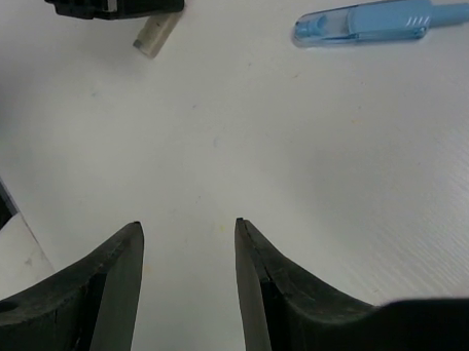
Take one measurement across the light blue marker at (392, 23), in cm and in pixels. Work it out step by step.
Actual size ≈ 2.6 cm
Edges: (390, 0), (394, 39)
Size in the image = √((394 - 390)² + (39 - 0)²) = 39 px
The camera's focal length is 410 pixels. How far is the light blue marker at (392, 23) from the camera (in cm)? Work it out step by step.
Depth = focal length × actual size / size in the image = 410 × 2.6 / 39 = 27.3 cm
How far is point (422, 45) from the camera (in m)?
0.253
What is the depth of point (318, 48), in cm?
28.3
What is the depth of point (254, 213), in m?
0.285
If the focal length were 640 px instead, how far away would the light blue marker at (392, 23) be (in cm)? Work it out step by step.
Depth = focal length × actual size / size in the image = 640 × 2.6 / 39 = 42.7 cm
